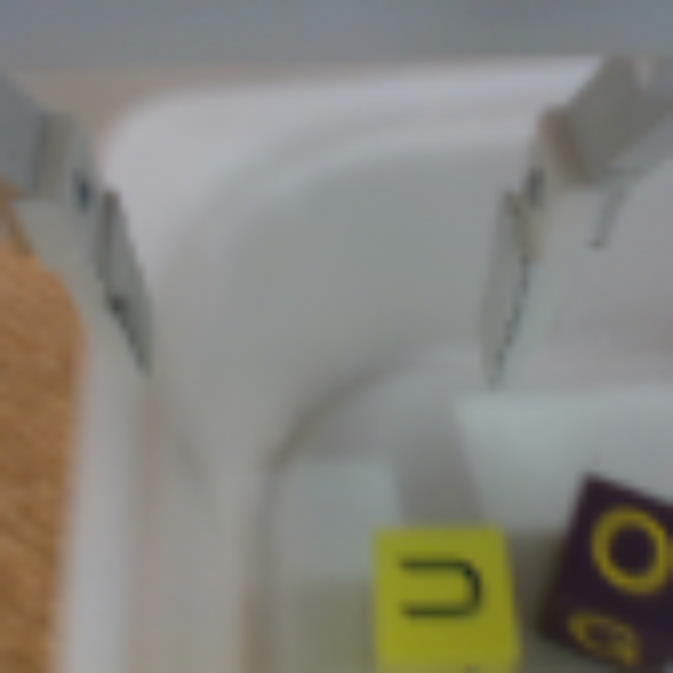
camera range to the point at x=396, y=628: 20.3 centimetres
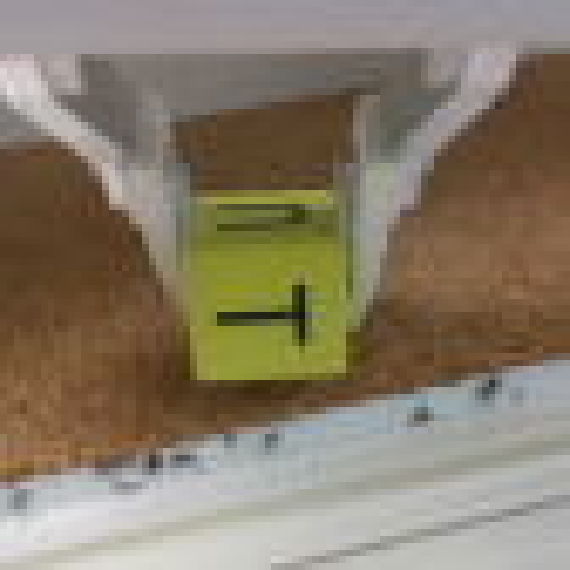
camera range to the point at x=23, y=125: 38.1 centimetres
